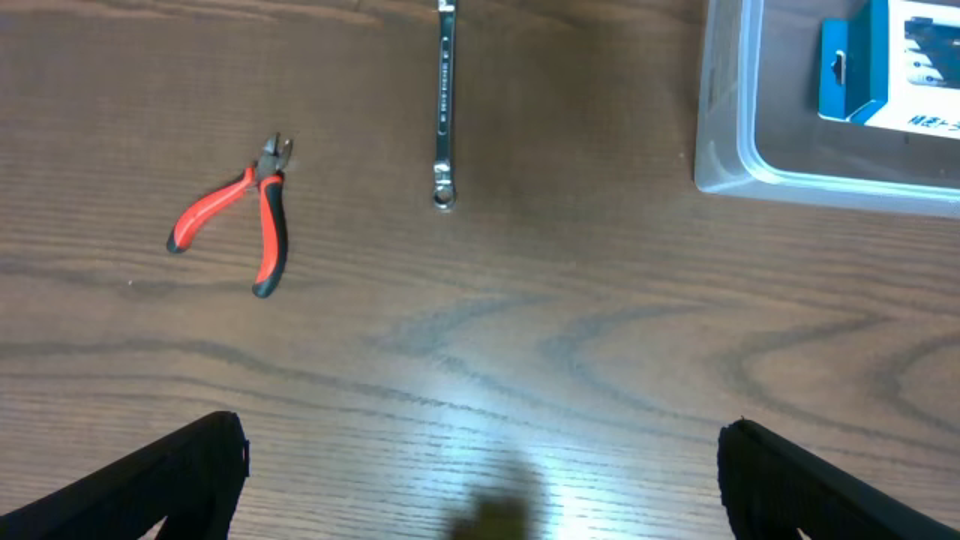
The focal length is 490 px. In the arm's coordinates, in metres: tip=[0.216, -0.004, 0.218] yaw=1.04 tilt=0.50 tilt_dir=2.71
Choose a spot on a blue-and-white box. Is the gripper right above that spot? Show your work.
Blue-and-white box: pixel (891, 50)
Where the gripper would land: (500, 336)
Gap right in the picture ≈ 0.220 m
Gap up in the picture ≈ 0.170 m
Picture right, in the arm's axes = (cos(yaw), sin(yaw)) = (cos(1.04), sin(1.04)) = (0.506, 0.862)
Picture up, in the arm's axes = (-sin(yaw), cos(yaw)) = (-0.862, 0.506)
Move = gap right · picture right + gap up · picture up = 0.220 · (0.506, 0.862) + 0.170 · (-0.862, 0.506) = (-0.035, 0.276) m
New position = tip + move = (0.216, -0.004) + (-0.035, 0.276) = (0.181, 0.272) m
Distance to move = √((-0.035)² + 0.276²) = 0.278 m
Lined up (within 0.02 m)? 0.278 ≥ 0.02, so no
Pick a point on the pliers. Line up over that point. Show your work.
Pliers: pixel (261, 177)
Where the gripper would land: (500, 336)
Gap right in the picture ≈ -0.164 m
Gap up in the picture ≈ 0.106 m
Picture right, in the arm's axes = (cos(yaw), sin(yaw)) = (cos(1.04), sin(1.04)) = (0.506, 0.862)
Picture up, in the arm's axes = (-sin(yaw), cos(yaw)) = (-0.862, 0.506)
Move = gap right · picture right + gap up · picture up = -0.164 · (0.506, 0.862) + 0.106 · (-0.862, 0.506) = (-0.174, -0.088) m
New position = tip + move = (0.216, -0.004) + (-0.174, -0.088) = (0.042, -0.092) m
Distance to move = √((-0.174)² + (-0.088)²) = 0.195 m
Lined up before moving (within 0.02 m)? 0.195 ≥ 0.02, so no
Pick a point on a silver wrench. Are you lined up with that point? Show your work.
Silver wrench: pixel (444, 189)
Where the gripper would land: (500, 336)
Gap right in the picture ≈ -0.038 m
Gap up in the picture ≈ 0.098 m
Picture right, in the arm's axes = (cos(yaw), sin(yaw)) = (cos(1.04), sin(1.04)) = (0.506, 0.862)
Picture up, in the arm's axes = (-sin(yaw), cos(yaw)) = (-0.862, 0.506)
Move = gap right · picture right + gap up · picture up = -0.038 · (0.506, 0.862) + 0.098 · (-0.862, 0.506) = (-0.104, 0.017) m
New position = tip + move = (0.216, -0.004) + (-0.104, 0.017) = (0.112, 0.013) m
Distance to move = √((-0.104)² + 0.017²) = 0.105 m
Lined up (within 0.02 m)? 0.105 ≥ 0.02, so no
